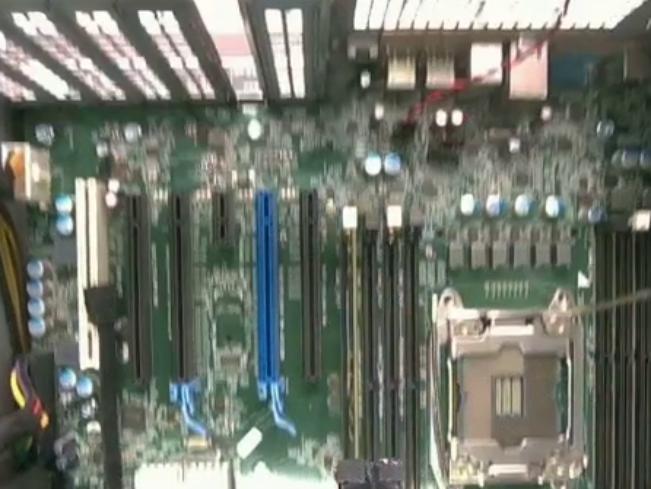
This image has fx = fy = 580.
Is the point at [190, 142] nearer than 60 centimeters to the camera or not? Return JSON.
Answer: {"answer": true}
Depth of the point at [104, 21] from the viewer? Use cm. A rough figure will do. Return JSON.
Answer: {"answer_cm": 19}
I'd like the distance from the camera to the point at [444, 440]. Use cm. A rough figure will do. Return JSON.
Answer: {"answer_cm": 27}
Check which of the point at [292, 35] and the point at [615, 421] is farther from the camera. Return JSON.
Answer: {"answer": "point at [615, 421]"}
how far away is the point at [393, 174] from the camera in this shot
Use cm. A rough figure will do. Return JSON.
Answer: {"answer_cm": 28}
